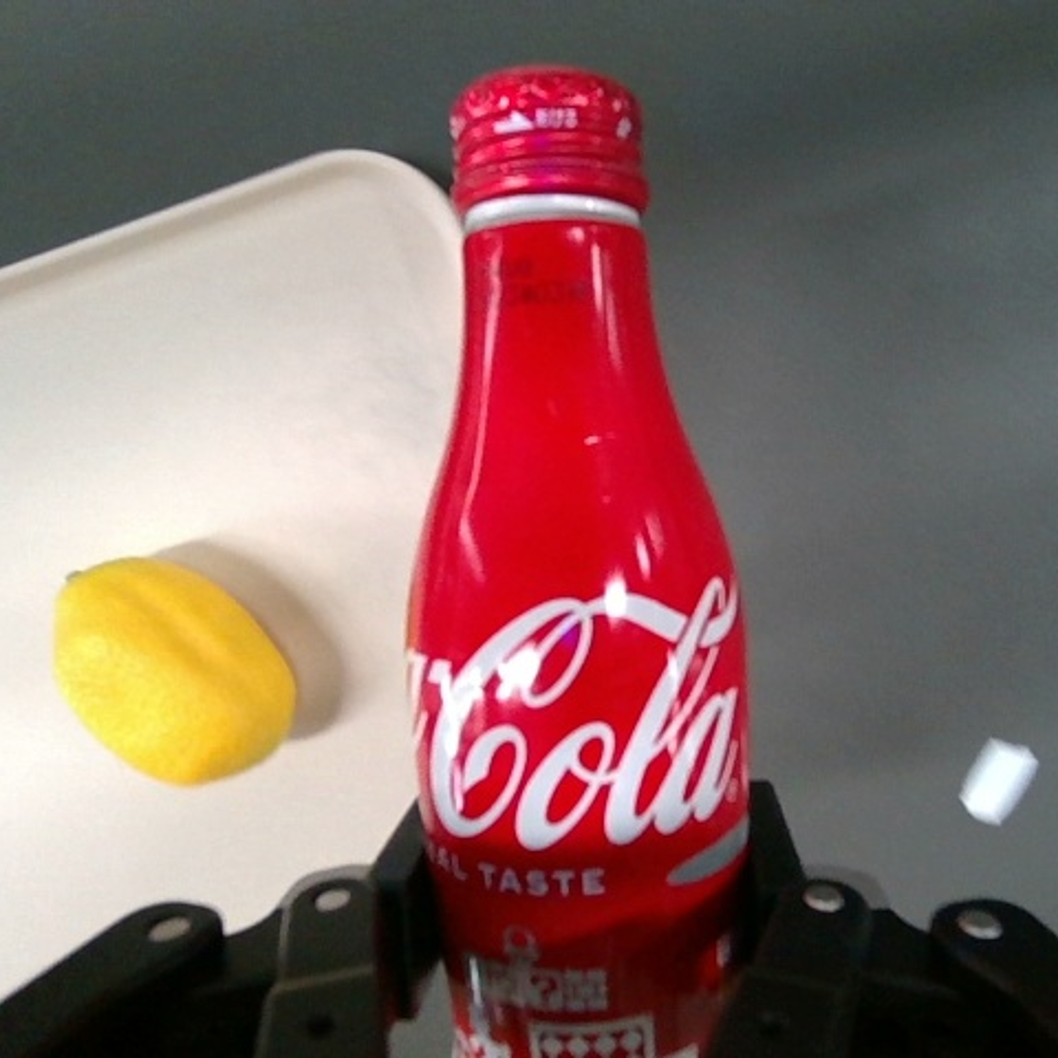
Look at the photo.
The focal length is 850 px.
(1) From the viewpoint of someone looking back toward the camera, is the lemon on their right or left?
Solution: right
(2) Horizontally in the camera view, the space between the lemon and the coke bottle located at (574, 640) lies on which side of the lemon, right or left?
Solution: right
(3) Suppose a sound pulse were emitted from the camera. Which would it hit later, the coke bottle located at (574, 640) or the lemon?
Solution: the lemon
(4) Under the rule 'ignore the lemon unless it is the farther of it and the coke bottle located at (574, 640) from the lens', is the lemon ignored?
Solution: no
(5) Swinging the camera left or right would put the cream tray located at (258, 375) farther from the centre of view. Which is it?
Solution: right
